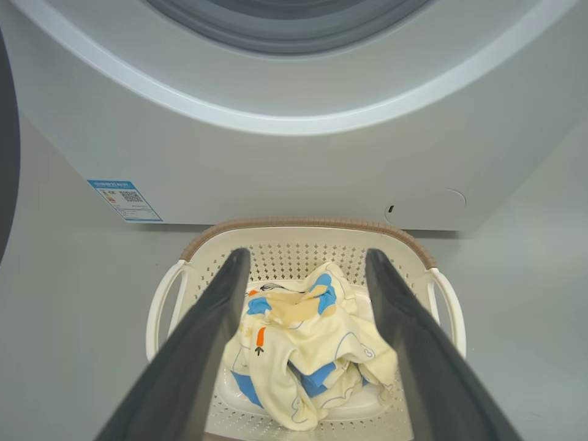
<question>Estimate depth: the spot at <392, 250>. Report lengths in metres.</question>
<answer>approx. 0.348 metres</answer>
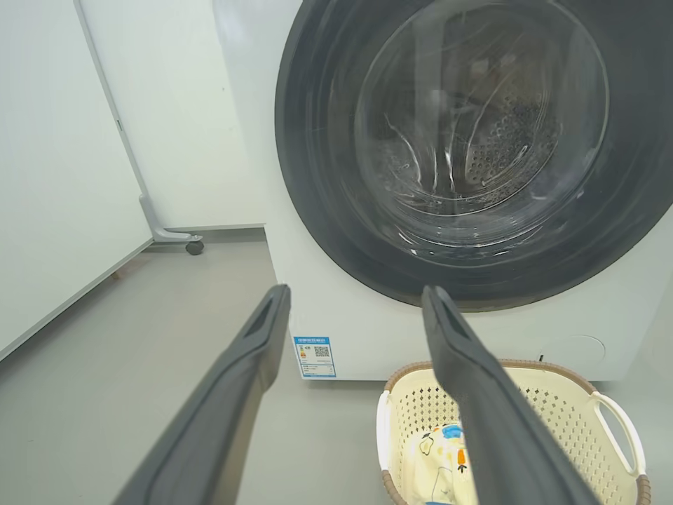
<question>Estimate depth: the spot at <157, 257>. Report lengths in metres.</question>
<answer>approx. 1.310 metres</answer>
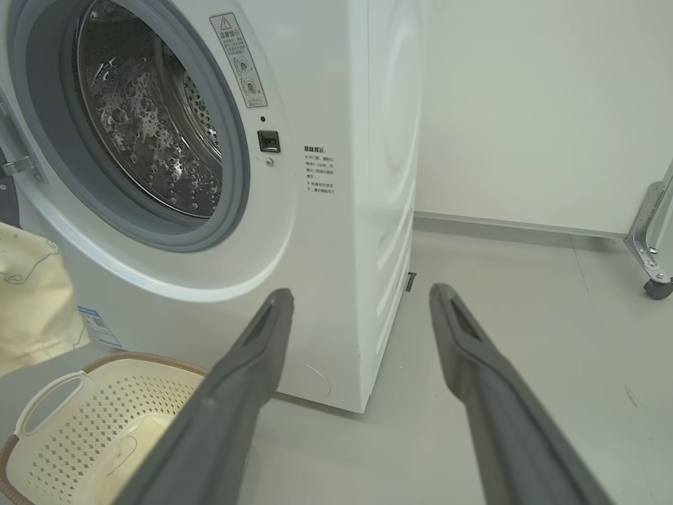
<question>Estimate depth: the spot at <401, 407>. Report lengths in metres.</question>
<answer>approx. 0.594 metres</answer>
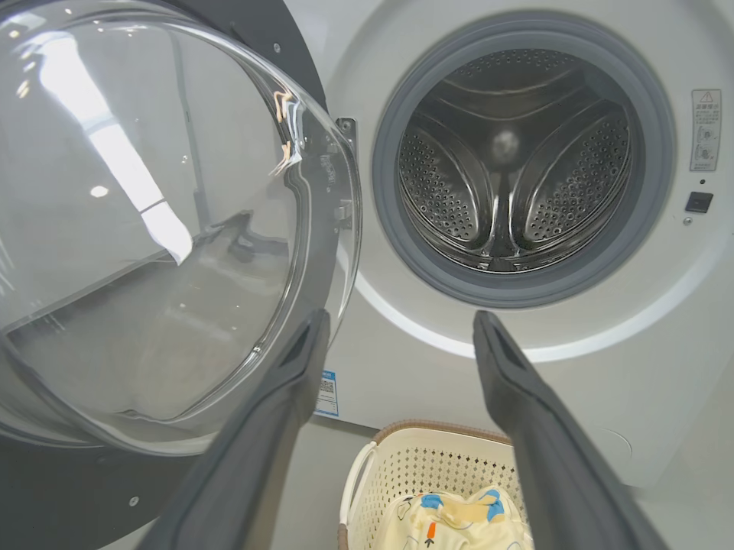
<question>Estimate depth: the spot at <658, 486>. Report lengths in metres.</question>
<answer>approx. 0.556 metres</answer>
